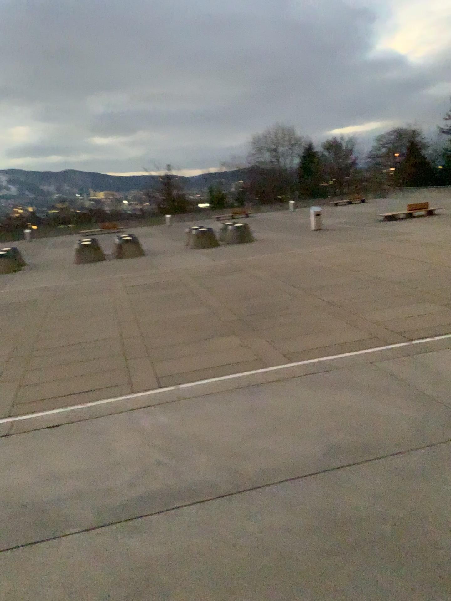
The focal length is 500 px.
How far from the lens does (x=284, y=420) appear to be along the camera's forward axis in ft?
11.5

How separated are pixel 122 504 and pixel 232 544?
70 centimetres

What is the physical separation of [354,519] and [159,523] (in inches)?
37.8

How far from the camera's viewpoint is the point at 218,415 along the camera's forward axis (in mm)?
3686

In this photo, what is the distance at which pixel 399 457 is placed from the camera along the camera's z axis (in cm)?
286

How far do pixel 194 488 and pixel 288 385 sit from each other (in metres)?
1.58

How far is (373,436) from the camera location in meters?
3.13

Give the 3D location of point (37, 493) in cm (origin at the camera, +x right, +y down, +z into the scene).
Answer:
(-108, 115, 289)

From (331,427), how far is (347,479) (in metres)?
0.61

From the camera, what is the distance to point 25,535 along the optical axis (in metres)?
2.53

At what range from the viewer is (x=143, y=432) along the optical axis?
140 inches

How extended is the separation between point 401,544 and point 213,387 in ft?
7.42

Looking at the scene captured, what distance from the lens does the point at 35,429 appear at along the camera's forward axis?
3748 millimetres

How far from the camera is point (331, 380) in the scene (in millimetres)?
4129

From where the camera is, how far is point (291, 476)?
2795mm

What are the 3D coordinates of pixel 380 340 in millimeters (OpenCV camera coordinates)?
(1531, 457, 4902)

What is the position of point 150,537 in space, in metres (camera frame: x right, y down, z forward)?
(-0.36, 1.18, 2.41)
